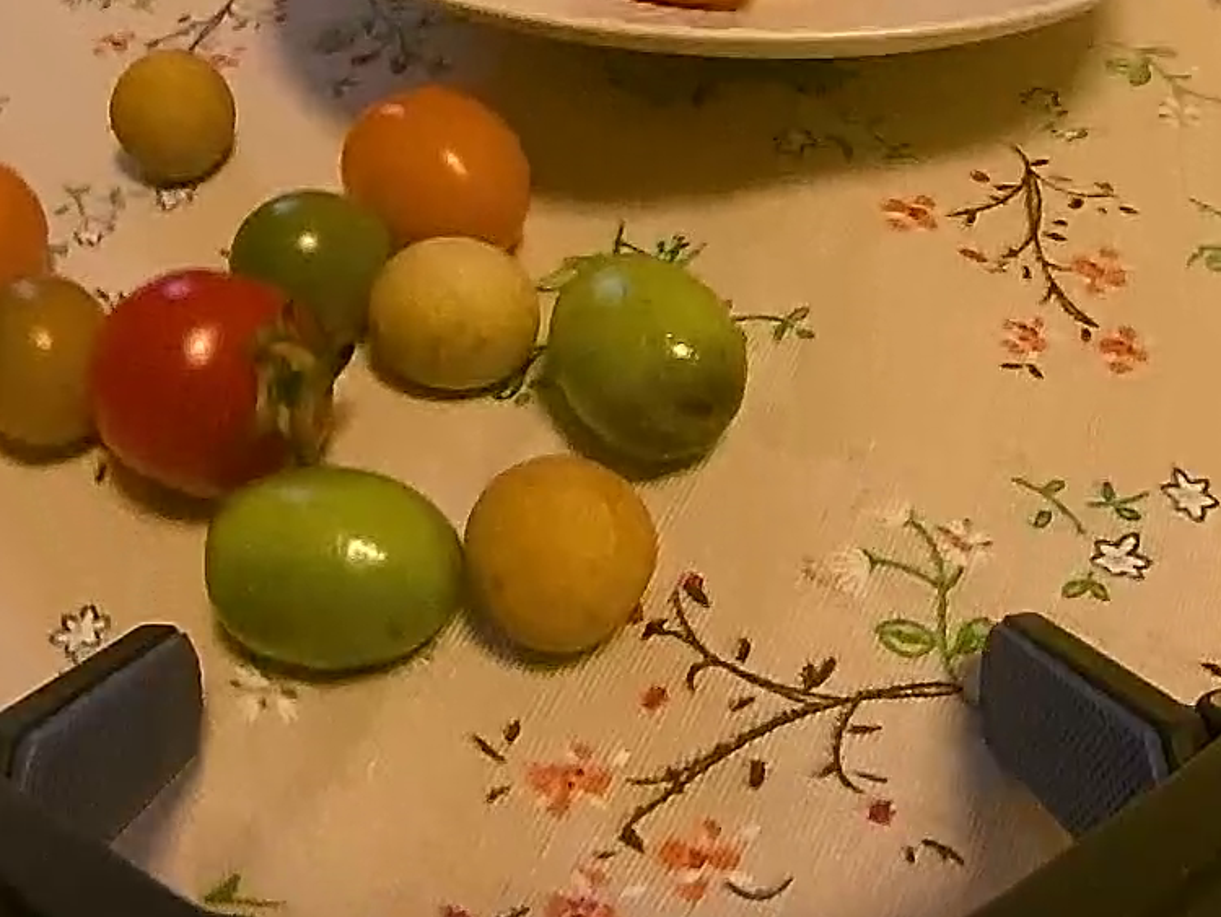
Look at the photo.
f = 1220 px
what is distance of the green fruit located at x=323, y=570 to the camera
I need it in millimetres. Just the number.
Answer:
150
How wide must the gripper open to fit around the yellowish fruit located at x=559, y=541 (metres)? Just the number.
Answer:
0.024
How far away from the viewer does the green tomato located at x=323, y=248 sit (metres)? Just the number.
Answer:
0.195
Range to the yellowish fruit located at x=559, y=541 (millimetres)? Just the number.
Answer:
151
